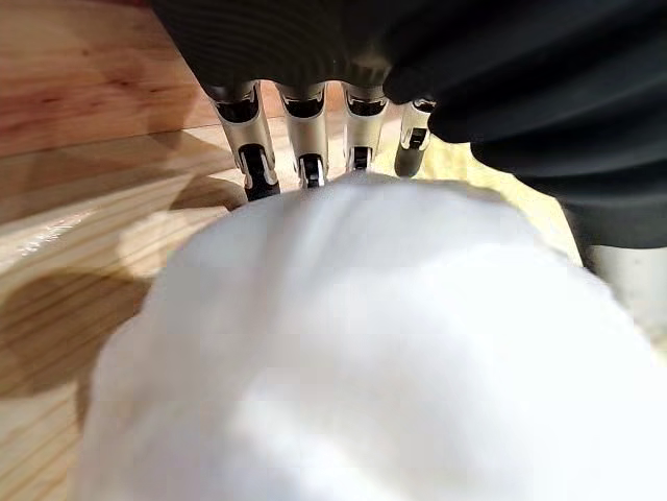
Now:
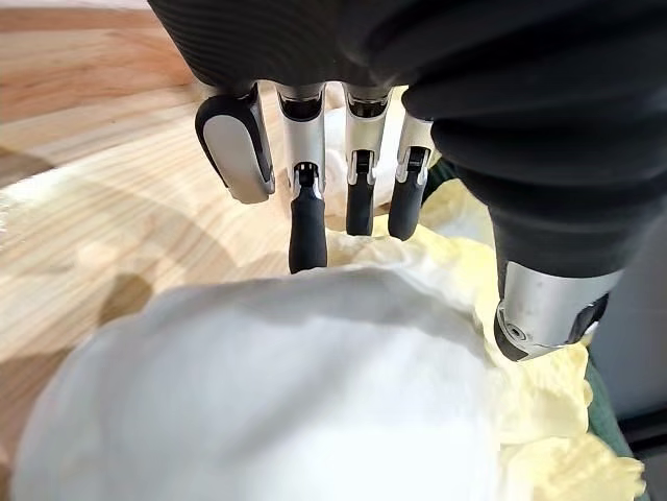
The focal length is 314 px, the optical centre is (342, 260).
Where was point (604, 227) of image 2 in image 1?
on the gripper
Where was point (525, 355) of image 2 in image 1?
moved
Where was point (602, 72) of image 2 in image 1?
on the gripper
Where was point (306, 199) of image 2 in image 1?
moved
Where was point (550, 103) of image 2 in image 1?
on the gripper
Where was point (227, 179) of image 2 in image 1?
moved
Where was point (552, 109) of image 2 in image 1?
on the gripper
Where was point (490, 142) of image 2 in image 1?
on the gripper
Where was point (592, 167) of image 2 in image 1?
on the gripper
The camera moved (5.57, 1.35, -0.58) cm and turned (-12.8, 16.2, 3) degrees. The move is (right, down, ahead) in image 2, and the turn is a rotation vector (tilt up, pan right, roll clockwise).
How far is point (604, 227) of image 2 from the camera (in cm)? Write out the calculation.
Same point in image 1: it moves with the camera, so can't triangulate
Estimated depth ~ 5.5 cm
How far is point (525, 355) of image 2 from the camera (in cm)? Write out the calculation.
Same point in image 1: it moved, so can't triangulate
Estimated depth ~ 9.0 cm
